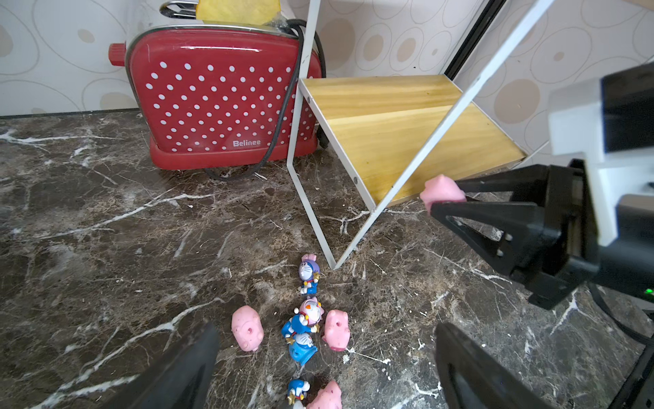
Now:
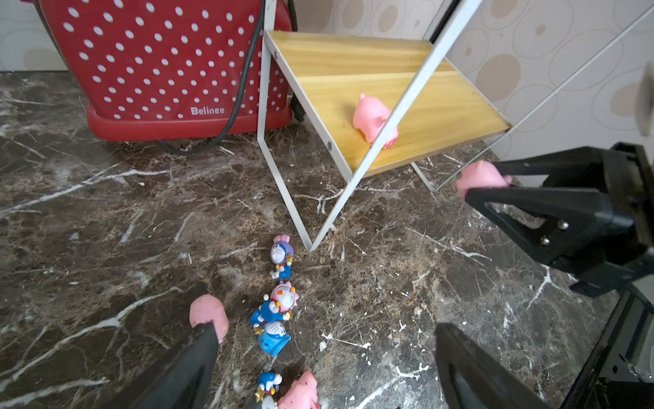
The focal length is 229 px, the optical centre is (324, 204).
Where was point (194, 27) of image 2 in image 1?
[242, 79]
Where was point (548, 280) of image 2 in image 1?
[573, 306]
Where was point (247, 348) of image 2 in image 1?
[278, 356]
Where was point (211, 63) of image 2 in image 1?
[252, 106]
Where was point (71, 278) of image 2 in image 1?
[136, 286]
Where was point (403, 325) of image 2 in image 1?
[421, 344]
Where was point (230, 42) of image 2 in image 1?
[270, 88]
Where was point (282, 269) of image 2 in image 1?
[309, 285]
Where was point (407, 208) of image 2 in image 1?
[425, 230]
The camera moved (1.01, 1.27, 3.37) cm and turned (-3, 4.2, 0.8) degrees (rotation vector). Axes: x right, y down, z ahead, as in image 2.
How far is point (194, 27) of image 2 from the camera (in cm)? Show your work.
Same point in image 1: (242, 79)
Lens distortion: small, but non-square pixels can throw off triangulation
Depth ≈ 24.1 cm
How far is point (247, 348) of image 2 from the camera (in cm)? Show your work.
Same point in image 1: (278, 356)
Lens distortion: small, but non-square pixels can throw off triangulation
Depth ≈ 24.7 cm
